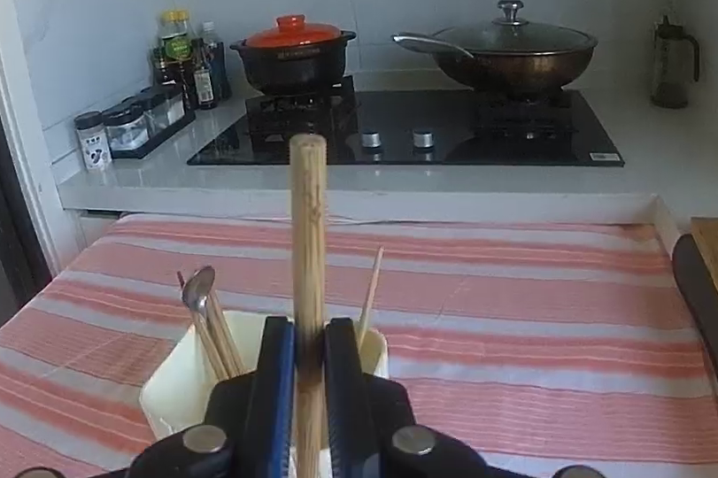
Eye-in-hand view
If the image were mistakenly rotated 180 degrees, which side of centre would the wok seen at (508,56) land on, left or right?
1) left
2) right
=> 1) left
Suppose someone pokes the wok so it slides left in the picture; does it go toward the centre or away from the centre of the frame?
1) away from the centre
2) toward the centre
=> 2) toward the centre
